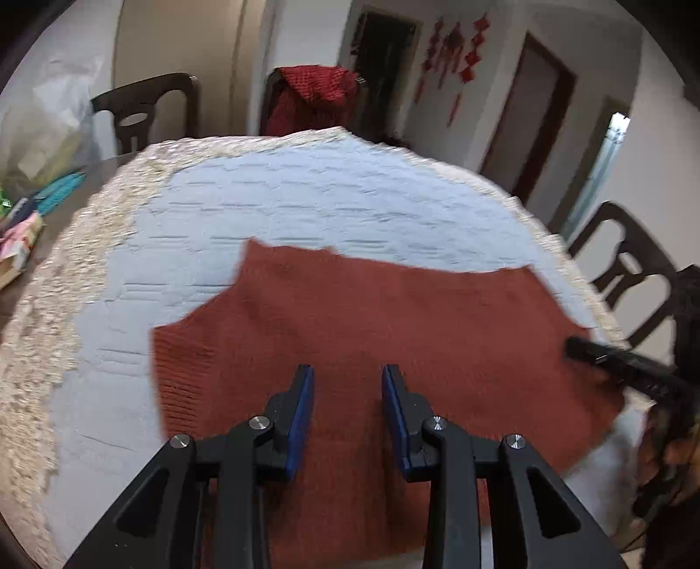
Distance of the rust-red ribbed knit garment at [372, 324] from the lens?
The rust-red ribbed knit garment at [372, 324] sits about 0.170 m away.
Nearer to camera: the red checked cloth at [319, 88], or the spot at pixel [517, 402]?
the spot at pixel [517, 402]
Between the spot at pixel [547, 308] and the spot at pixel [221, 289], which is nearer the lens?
The spot at pixel [221, 289], by the look of it.
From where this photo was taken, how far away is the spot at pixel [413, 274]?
The depth is 0.219 m.
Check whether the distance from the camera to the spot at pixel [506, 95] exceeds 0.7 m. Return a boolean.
True
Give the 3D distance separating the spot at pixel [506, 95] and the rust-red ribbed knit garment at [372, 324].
Approximately 2.595 m.
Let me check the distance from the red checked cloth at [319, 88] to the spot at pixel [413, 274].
They're about 0.889 m apart.
